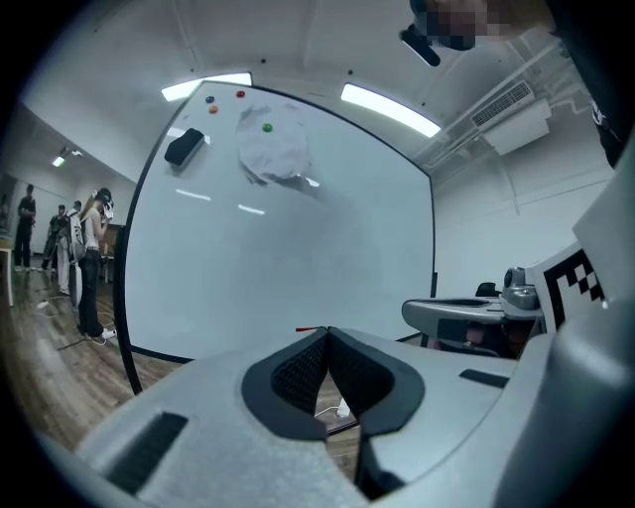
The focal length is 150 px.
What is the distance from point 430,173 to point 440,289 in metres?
2.191

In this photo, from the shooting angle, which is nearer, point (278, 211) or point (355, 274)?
point (278, 211)

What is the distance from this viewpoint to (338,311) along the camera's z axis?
0.444 metres

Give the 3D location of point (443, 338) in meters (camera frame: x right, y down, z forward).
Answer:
(0.106, 0.074, 0.101)

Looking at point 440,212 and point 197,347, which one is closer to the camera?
point 197,347

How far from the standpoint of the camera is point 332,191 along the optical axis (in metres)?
0.450

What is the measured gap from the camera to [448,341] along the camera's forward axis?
9.5 centimetres

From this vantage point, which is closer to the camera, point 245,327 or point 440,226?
point 245,327

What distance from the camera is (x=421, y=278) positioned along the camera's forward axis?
637 millimetres

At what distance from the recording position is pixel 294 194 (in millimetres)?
398

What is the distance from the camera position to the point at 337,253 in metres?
0.450

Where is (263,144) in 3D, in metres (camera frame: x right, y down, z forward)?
(-0.168, -0.315, 0.355)

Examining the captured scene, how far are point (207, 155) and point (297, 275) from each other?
411 millimetres

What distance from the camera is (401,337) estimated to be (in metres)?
0.572

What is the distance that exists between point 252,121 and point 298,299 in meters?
0.546

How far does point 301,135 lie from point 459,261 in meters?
2.841

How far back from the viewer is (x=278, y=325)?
367mm
